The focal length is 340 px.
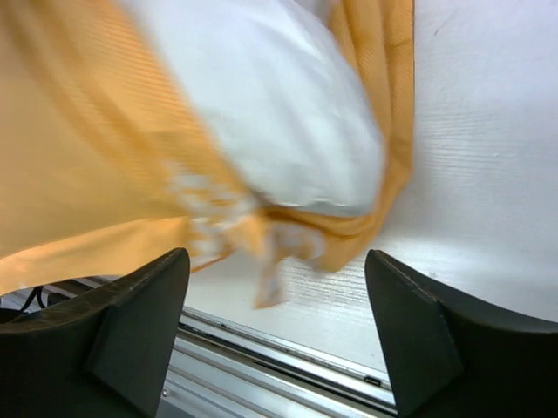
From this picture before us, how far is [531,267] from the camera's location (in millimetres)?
234

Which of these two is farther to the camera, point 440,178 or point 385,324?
point 440,178

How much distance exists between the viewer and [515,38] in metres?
0.232

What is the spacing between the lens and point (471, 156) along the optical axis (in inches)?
9.79

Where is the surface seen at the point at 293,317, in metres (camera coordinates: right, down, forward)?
(0.022, 0.104, 0.332)

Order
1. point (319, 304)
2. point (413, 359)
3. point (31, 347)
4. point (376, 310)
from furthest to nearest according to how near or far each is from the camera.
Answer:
point (319, 304) > point (376, 310) > point (413, 359) > point (31, 347)

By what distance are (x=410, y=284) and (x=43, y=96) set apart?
214 millimetres

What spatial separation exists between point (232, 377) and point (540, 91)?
1.249 ft

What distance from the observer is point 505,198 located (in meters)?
0.239

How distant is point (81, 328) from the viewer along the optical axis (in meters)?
0.072

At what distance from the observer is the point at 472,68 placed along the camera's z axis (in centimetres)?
24.6

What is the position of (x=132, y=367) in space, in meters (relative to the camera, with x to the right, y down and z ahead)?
(-0.039, 0.044, 0.096)

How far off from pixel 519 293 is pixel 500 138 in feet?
0.366

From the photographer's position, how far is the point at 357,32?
246 millimetres

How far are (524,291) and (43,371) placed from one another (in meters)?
0.284

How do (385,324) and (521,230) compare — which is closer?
(385,324)

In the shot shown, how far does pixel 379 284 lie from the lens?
0.127 meters
